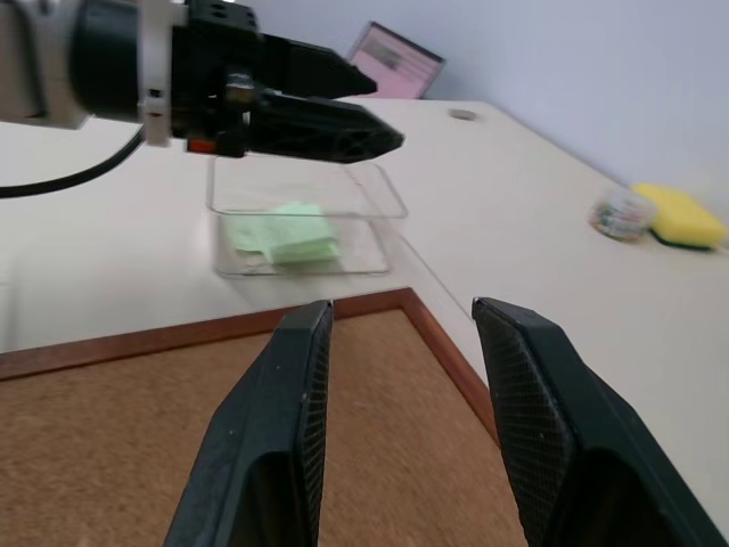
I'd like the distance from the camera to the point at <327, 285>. Its depth is about 0.343m.
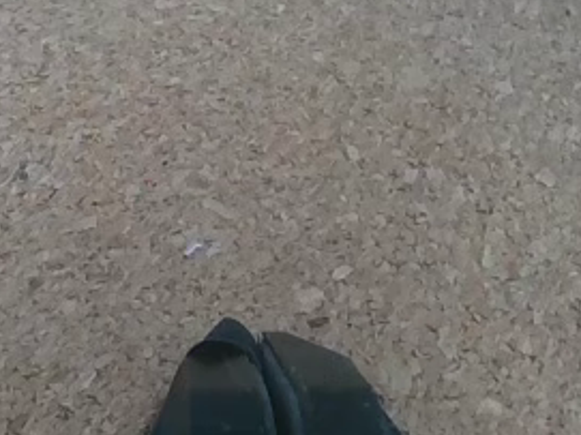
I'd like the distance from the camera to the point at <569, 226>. Its depth is about 0.135m.
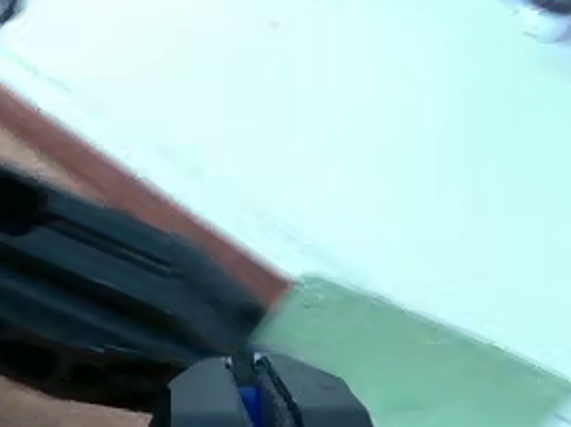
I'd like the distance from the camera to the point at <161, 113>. Its depth is about 0.358m.
